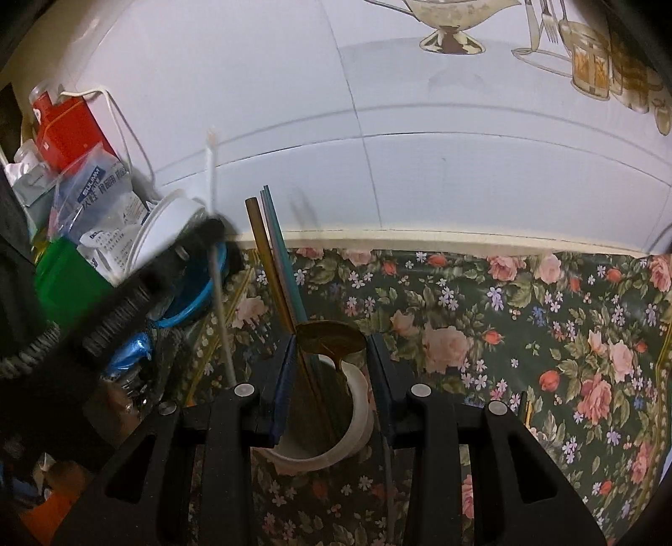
Measured from the camera, the closer of the bronze spoon at (332, 337) and the surface at (270, 306) is the bronze spoon at (332, 337).
From the viewpoint of this photo, the cup at (357, 403) is 15.9 centimeters away.
Of the surface at (518, 245) and the surface at (213, 75), the one with the larger depth is the surface at (518, 245).
The distance from the camera to the surface at (237, 156) is 28.6 centimeters.
